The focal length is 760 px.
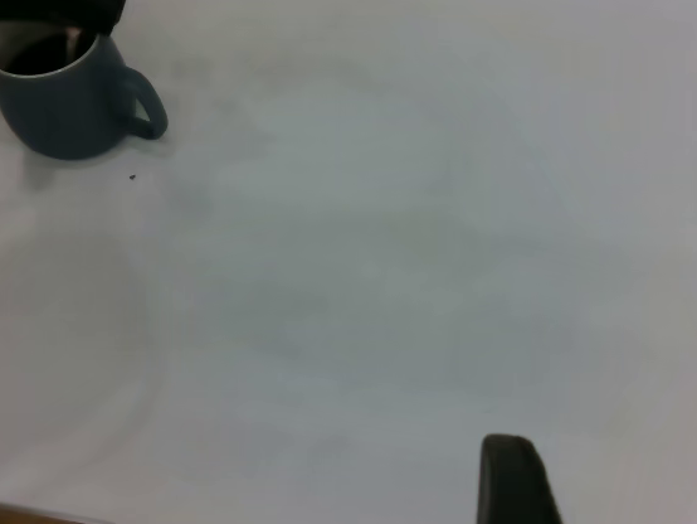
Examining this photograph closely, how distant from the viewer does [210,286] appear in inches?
21.12

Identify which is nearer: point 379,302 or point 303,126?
point 379,302

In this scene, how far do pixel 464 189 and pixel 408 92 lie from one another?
4.18 inches

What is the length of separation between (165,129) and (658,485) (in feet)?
1.425

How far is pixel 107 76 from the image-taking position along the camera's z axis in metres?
0.553

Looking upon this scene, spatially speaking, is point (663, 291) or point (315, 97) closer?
point (663, 291)

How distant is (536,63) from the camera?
0.655 meters

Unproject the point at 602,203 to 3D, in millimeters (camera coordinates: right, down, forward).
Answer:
(191, -44, 580)

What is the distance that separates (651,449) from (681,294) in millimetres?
120

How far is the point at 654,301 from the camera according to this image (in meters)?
0.537

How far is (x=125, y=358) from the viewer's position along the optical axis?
19.97 inches

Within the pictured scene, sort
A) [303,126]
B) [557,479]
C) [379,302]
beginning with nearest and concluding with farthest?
[557,479] → [379,302] → [303,126]

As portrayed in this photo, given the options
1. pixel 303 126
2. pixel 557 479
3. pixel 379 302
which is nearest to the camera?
pixel 557 479

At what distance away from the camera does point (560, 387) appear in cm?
50.2

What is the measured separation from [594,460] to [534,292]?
121mm

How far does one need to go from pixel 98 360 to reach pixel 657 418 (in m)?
0.364

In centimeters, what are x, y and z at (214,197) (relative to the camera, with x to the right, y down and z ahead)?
(-10.1, -4.9, 57.7)

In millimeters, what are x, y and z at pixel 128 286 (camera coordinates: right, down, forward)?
(-153, 17, 535)

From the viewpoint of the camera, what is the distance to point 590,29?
677mm

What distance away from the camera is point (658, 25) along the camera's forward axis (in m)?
0.682

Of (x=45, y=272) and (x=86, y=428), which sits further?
(x=45, y=272)

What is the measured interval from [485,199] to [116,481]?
0.325m

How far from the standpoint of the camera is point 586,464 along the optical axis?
475mm
